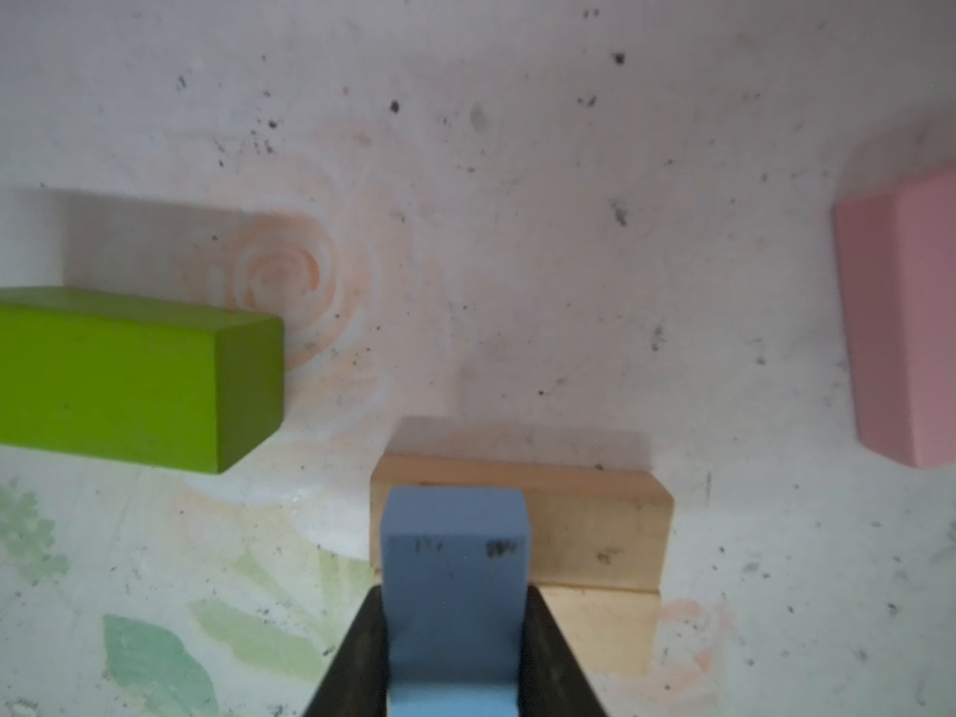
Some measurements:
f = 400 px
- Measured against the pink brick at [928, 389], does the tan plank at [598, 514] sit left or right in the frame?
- Left.
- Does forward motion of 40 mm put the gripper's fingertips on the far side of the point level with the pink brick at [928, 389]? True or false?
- True.
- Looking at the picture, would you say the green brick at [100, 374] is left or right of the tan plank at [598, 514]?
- Left.
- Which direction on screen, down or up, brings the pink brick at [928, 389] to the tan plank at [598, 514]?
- Down.
